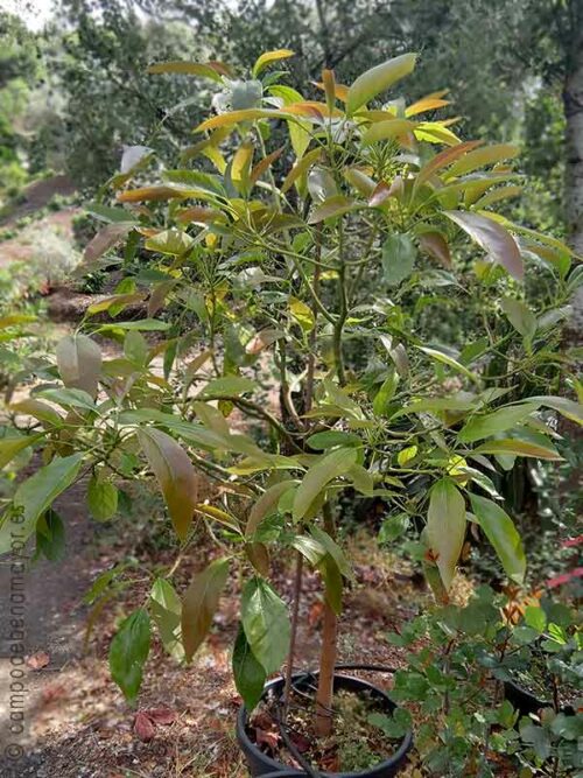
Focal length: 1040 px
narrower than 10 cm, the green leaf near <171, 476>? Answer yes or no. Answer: yes
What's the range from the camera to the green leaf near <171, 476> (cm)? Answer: 151
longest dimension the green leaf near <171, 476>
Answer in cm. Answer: 16
